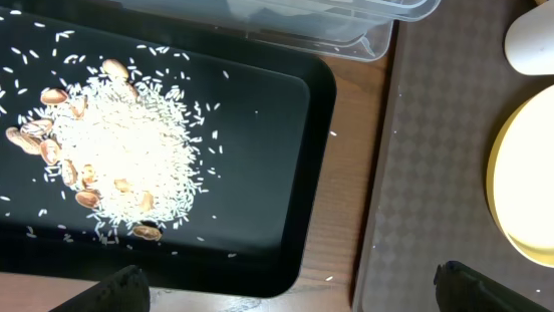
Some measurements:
The image puts pixel <124, 36> at a depth of 10.0 inches.
Looking through the camera, pixel <442, 73> is about 11.7 inches away.
The distance from the camera to pixel <458, 162> is 12.0 inches.
